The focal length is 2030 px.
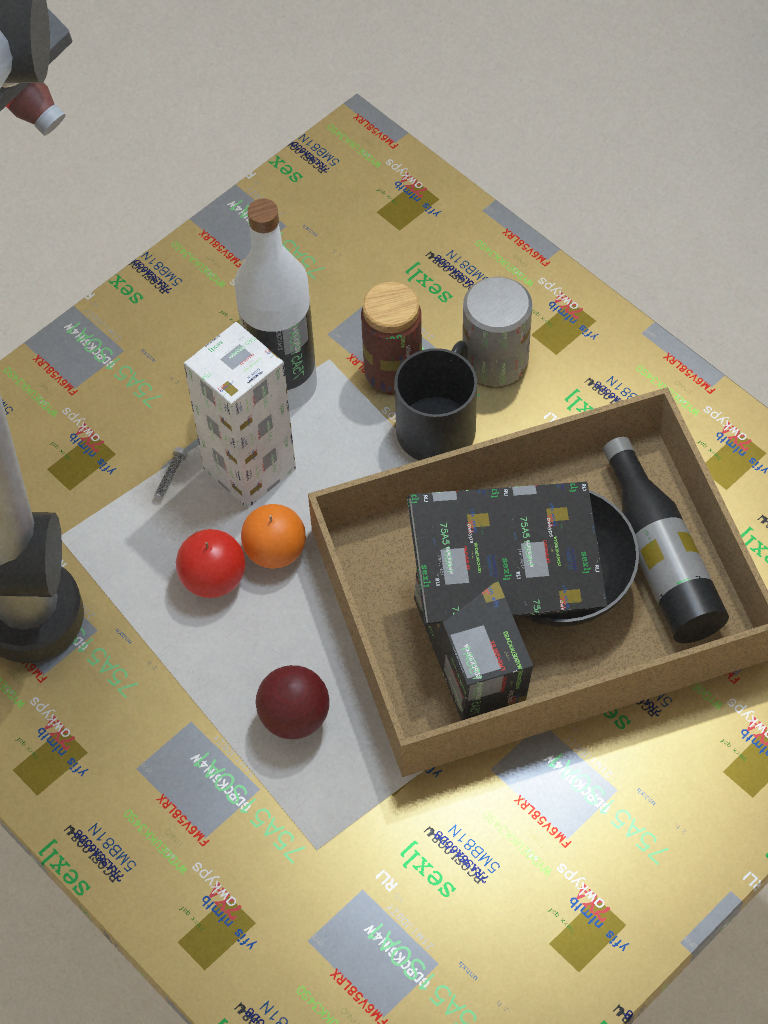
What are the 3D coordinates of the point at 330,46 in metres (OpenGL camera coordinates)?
(-0.095, 0.827, -3.610)

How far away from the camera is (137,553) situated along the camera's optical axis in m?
2.151

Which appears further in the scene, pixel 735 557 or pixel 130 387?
pixel 130 387

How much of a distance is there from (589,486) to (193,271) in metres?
0.531

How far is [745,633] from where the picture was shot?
6.568ft

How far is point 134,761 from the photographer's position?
2.030 metres

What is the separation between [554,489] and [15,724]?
59.4 cm

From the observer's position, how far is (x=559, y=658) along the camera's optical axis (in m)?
2.073

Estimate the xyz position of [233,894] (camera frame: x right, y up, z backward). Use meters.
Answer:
(-0.145, -0.368, -1.957)

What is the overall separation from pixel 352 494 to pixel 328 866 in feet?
1.280

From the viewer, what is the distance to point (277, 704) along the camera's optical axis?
78.09 inches

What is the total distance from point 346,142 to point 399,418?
17.29 inches

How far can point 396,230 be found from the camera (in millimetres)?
2363

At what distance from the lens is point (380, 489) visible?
212.3 cm

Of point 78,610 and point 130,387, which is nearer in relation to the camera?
point 78,610

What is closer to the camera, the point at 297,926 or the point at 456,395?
the point at 297,926

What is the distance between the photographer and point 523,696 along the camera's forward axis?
202.1 centimetres

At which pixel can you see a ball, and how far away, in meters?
[292, 702], 1.981 meters
